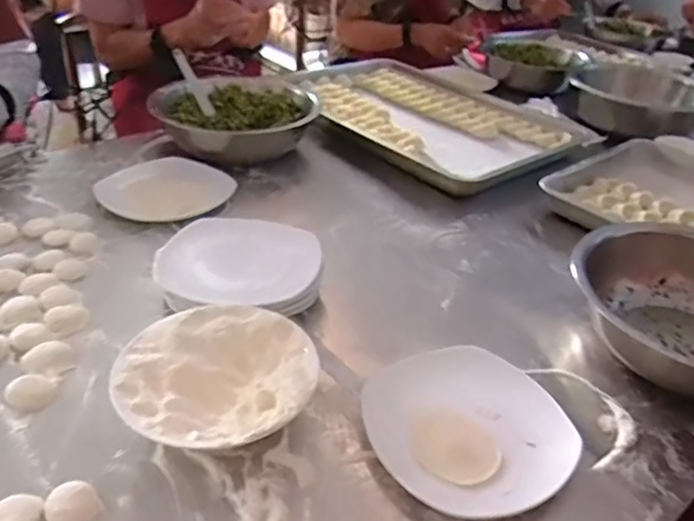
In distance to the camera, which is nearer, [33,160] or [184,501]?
[184,501]

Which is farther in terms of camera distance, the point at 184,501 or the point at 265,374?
the point at 265,374

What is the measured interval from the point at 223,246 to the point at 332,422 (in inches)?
10.00

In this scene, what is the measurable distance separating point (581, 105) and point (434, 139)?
0.408 meters

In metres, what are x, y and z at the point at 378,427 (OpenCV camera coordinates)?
(0.028, 0.149, 0.526)

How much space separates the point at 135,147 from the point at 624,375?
0.864 m

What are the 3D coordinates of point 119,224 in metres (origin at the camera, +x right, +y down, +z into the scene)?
(-0.314, -0.050, 0.831)

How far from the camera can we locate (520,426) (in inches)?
21.64

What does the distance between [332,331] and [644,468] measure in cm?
35.5

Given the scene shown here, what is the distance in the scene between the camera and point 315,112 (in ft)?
3.607

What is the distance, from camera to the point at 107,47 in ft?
4.104

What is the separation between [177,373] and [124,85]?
101.2 cm

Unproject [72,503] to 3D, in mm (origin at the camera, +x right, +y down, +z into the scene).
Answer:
(-213, 188, 466)

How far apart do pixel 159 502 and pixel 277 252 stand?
31.0cm

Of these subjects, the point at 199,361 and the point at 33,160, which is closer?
the point at 199,361

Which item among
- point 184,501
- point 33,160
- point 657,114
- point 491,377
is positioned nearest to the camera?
point 184,501

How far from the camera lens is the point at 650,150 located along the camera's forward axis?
3.729 ft

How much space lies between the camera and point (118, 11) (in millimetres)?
1249

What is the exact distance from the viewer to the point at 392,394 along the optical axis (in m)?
0.551

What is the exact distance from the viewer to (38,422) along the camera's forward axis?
0.535 meters

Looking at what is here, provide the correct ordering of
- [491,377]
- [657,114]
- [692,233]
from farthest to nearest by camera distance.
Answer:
[657,114], [692,233], [491,377]

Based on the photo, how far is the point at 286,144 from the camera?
1.036 m

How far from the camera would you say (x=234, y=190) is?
90.6 cm
